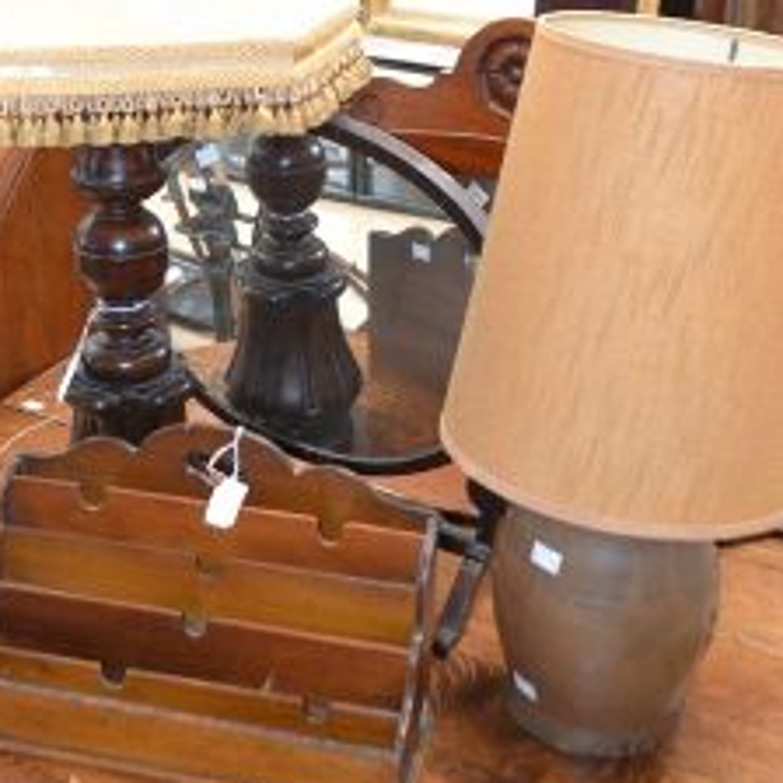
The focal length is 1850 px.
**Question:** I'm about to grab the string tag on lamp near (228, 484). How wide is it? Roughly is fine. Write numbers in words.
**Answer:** Three centimetres.

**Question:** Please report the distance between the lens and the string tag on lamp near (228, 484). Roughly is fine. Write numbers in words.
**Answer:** One hundred thirty-five centimetres.

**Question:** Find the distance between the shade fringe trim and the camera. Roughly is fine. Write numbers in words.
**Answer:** One hundred thirty-four centimetres.

